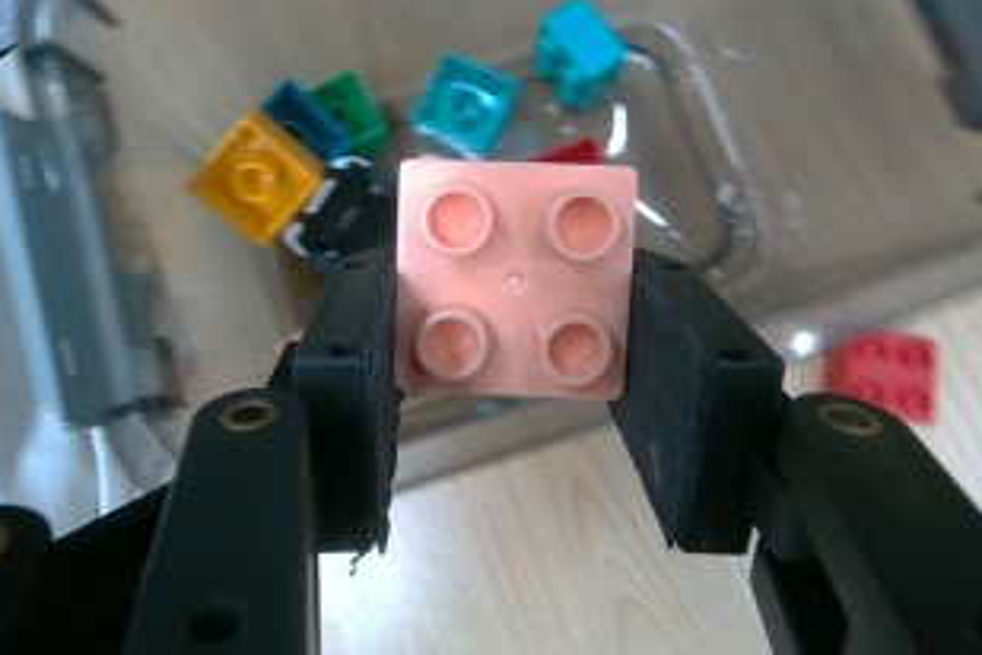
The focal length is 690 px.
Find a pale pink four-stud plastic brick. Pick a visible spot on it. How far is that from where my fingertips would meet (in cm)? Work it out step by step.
Where the fingertips would meet: pixel (492, 312), depth ≈ 11.2 cm
Pale pink four-stud plastic brick: pixel (516, 233), depth ≈ 10.0 cm
Forward = object depth - fingertip depth = 10.0 - 11.2 = -1.2 cm
Right of the fingertips ≈ 0.3 cm
Down from the fingertips ≈ -1.2 cm
Straight-line distance = √(forward² + right² + down²) = √((-1.2)² + 0.3² + (-1.2)²) = 1.7 cm
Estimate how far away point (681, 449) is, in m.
0.080
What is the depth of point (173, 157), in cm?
30.2
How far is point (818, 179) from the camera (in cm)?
28.5
